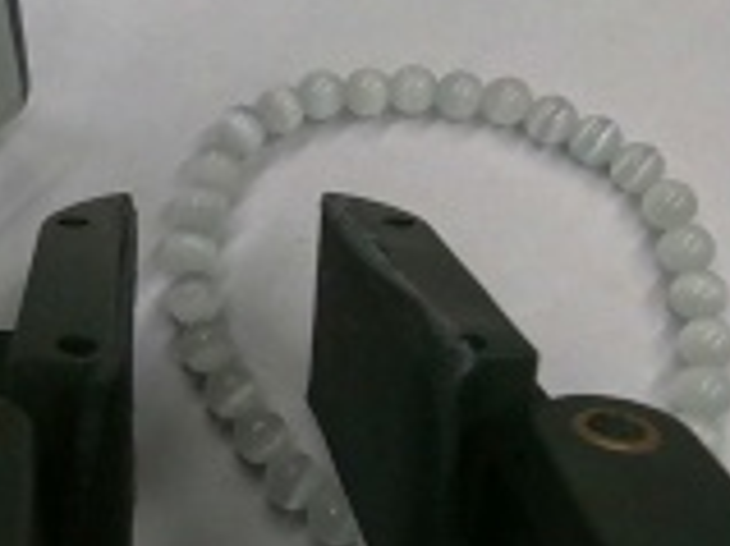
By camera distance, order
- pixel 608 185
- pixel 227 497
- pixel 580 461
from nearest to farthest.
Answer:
pixel 580 461, pixel 227 497, pixel 608 185

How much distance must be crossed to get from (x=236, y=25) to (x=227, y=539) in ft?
0.21

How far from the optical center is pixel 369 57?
130 millimetres

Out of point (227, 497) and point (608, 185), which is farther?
point (608, 185)

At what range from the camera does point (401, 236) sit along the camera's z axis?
9.0 cm

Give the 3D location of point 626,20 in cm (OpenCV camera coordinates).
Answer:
(3.3, -3.3, 13.9)

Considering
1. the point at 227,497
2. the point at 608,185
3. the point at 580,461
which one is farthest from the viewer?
the point at 608,185

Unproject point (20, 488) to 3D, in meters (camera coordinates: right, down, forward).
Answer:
(-0.021, 0.013, 0.059)

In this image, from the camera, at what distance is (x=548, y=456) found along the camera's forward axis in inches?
2.69

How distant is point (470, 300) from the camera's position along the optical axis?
3.18 inches

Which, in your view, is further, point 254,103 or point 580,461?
point 254,103

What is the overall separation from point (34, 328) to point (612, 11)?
9.5 centimetres

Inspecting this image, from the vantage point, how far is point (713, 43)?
140 mm

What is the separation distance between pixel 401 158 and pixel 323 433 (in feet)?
0.12

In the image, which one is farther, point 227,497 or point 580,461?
point 227,497

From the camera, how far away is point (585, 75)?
135mm

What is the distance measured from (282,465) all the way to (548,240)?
0.04 m

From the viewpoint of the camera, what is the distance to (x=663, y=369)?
120mm

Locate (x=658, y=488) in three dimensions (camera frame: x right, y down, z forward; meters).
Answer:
(0.017, 0.013, 0.066)

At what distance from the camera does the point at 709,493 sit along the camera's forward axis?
6.7 cm

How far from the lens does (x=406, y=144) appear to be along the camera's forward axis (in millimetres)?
126

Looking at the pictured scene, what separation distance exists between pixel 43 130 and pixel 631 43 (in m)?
0.08

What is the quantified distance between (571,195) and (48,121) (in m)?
0.06
